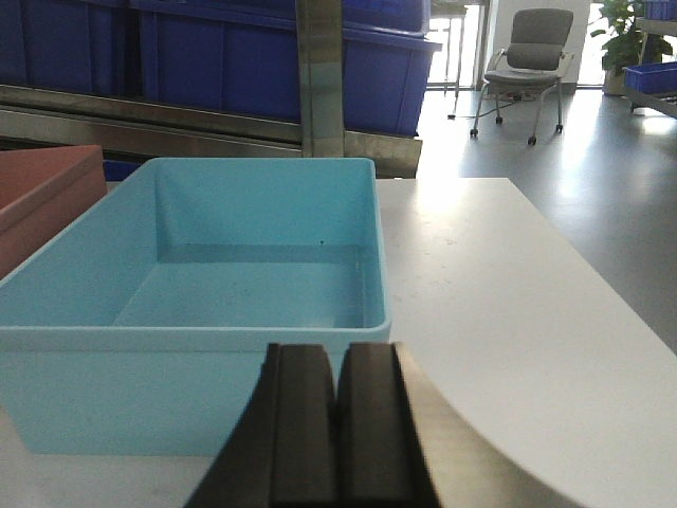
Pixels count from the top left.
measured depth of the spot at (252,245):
59.5 cm
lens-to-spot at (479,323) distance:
47.4 cm
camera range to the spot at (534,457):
34.1 cm
